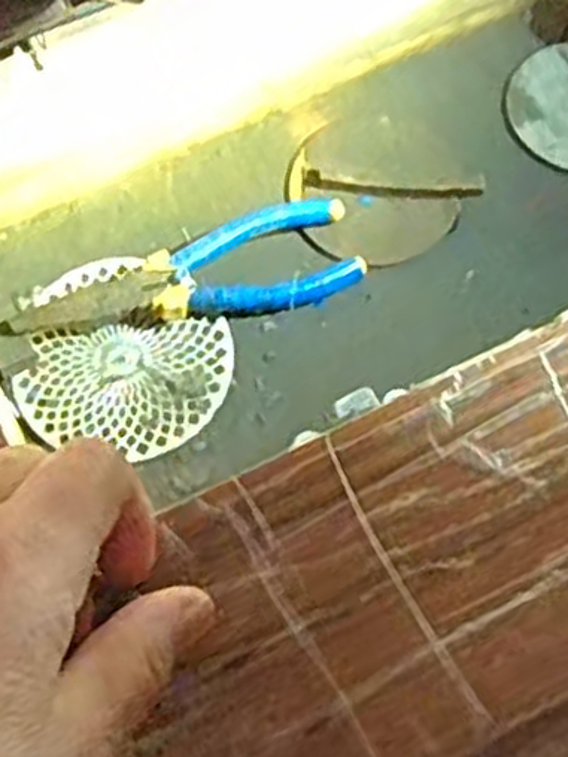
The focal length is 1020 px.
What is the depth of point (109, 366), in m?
0.531
